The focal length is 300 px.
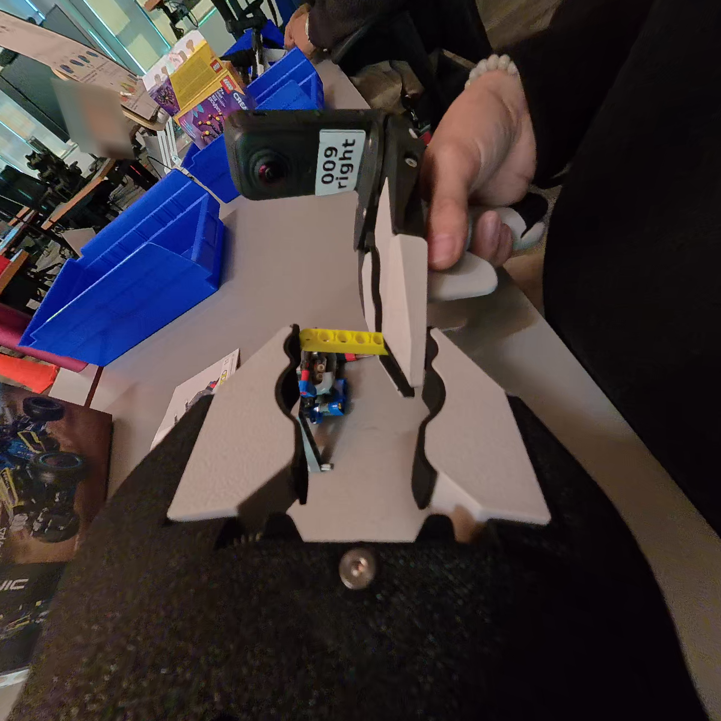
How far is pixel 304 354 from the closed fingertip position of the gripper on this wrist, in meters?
0.08

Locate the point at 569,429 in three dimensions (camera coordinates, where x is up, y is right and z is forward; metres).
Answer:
(-0.038, 0.116, 0.168)

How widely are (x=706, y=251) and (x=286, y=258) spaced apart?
374 millimetres

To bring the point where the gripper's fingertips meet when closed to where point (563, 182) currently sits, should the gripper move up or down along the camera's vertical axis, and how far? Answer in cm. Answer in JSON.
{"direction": "up", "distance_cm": 10.2}

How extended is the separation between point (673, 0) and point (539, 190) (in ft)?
0.32

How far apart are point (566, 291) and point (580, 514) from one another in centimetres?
17.3

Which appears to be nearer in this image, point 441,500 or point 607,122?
point 441,500

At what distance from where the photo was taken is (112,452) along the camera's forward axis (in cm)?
37.6

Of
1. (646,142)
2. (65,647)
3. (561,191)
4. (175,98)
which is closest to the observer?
(65,647)

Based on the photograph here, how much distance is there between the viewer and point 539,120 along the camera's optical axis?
0.17m

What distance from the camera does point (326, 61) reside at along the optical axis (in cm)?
83.7

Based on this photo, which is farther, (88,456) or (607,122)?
(88,456)

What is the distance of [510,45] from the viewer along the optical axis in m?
0.17

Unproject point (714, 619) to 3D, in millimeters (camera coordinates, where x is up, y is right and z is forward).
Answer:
(-100, 138, 117)

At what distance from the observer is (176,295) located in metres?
0.43

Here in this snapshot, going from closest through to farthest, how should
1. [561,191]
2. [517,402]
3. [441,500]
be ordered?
[441,500] → [517,402] → [561,191]

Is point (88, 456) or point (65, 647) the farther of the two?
point (88, 456)

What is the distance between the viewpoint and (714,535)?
127mm

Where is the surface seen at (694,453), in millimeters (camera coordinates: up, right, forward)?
(-41, 147, 133)

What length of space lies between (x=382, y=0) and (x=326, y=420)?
3.011 feet

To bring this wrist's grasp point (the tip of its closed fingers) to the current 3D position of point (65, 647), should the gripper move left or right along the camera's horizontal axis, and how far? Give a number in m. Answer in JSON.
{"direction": "left", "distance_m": 0.043}

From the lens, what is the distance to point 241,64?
3.194 feet

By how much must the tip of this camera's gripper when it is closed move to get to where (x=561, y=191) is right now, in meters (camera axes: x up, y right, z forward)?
(0.093, 0.128, 0.040)

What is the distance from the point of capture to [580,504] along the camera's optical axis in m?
0.06

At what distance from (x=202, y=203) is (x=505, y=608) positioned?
616mm

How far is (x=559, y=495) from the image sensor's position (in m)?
0.07

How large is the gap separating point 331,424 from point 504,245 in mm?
174
